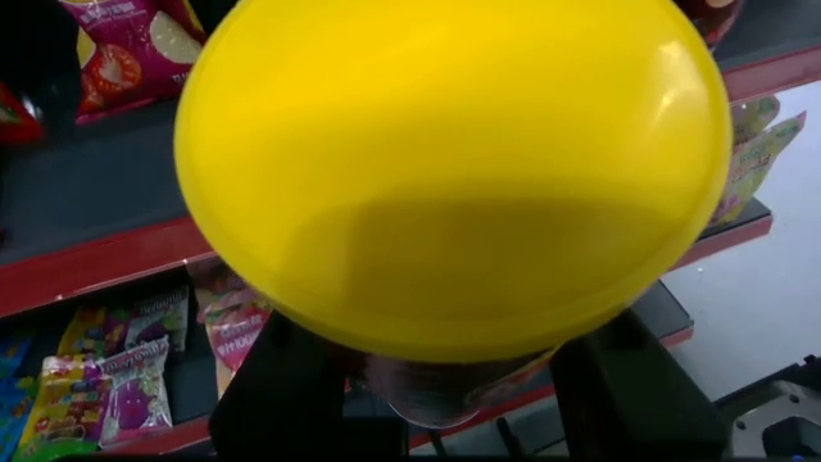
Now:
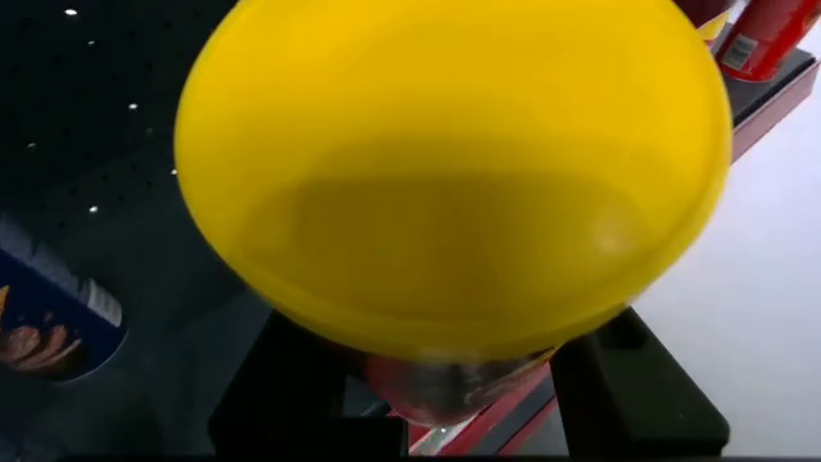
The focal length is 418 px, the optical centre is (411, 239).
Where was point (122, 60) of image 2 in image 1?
out of view
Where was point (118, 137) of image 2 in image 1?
out of view
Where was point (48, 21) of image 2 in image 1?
out of view
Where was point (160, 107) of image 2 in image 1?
out of view
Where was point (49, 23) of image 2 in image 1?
out of view
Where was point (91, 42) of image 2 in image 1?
out of view
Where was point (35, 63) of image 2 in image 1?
out of view
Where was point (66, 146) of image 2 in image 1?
out of view
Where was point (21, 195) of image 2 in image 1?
out of view
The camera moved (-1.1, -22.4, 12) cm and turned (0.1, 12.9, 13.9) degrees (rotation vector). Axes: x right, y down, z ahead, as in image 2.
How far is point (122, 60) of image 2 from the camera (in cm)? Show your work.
Match in image 1: out of view, so can't triangulate
Estimated depth ≈ 32.1 cm
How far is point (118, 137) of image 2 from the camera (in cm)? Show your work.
Match in image 1: out of view, so can't triangulate
Estimated depth ≈ 35.1 cm
